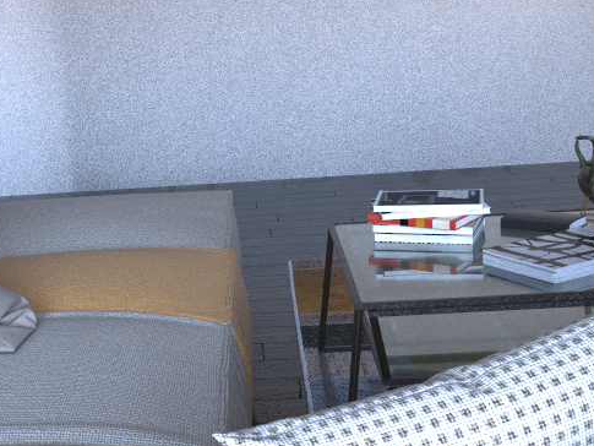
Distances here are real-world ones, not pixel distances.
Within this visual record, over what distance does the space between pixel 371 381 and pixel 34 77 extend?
342 centimetres

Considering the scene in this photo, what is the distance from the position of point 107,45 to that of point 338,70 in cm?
123

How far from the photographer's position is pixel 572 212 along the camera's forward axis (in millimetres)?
3006

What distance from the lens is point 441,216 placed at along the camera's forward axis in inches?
108

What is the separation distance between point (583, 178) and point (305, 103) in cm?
303

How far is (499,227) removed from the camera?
2.89 metres

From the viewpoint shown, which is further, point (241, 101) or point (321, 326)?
point (241, 101)

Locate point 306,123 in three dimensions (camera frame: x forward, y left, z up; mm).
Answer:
(5835, -48, 532)

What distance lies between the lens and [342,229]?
294 cm

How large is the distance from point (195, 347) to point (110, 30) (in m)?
3.82

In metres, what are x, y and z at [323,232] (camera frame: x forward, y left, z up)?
(4.66, -0.11, -0.04)

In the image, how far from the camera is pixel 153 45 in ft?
18.7

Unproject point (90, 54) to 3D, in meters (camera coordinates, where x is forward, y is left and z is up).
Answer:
(5.70, 1.10, 0.90)

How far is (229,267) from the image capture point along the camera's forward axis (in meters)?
2.81

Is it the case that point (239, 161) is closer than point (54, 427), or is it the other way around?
point (54, 427)

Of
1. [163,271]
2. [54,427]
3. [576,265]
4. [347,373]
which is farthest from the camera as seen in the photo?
[347,373]

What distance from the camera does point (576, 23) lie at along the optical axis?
579 centimetres

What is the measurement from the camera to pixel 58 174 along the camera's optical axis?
5.83 metres

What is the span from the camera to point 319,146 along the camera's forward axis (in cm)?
587

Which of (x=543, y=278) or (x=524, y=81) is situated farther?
(x=524, y=81)

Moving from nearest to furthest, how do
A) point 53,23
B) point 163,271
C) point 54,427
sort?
point 54,427 → point 163,271 → point 53,23

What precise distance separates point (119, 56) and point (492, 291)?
12.4 feet

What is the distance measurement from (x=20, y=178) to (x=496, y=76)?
2596 millimetres
